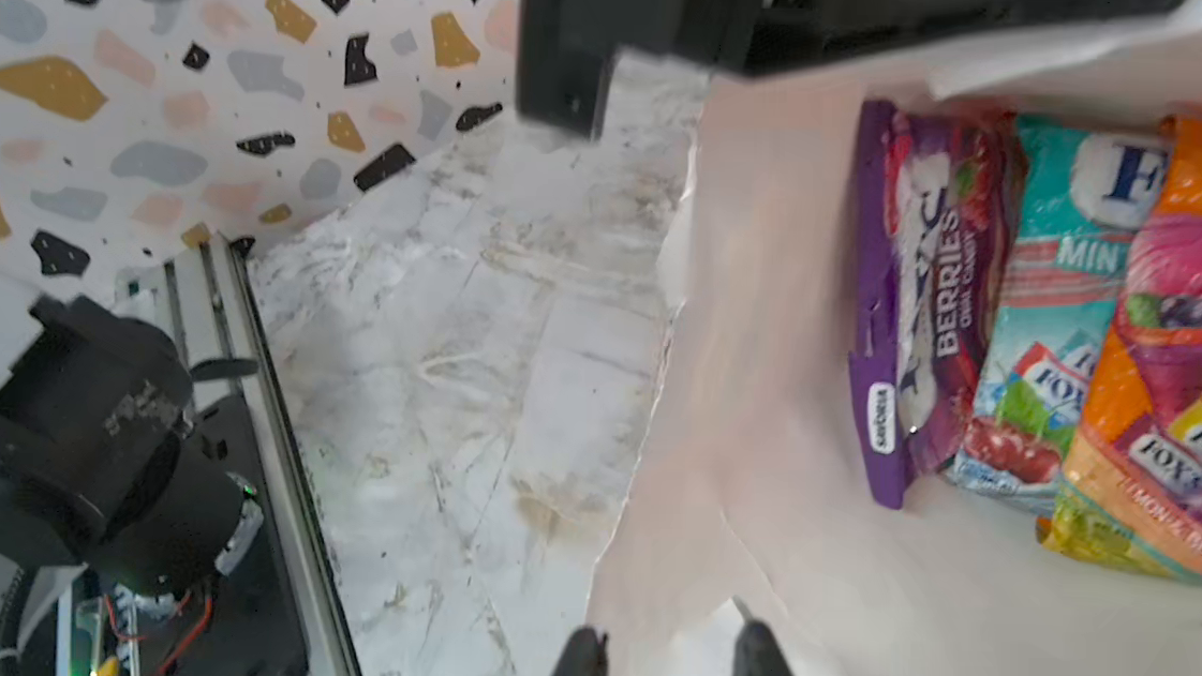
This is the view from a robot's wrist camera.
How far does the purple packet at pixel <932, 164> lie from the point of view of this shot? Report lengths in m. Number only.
0.248
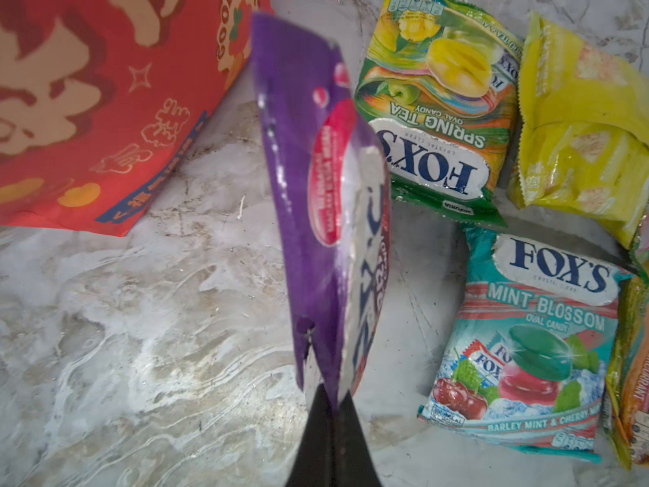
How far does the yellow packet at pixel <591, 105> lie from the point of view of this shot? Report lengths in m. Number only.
0.179
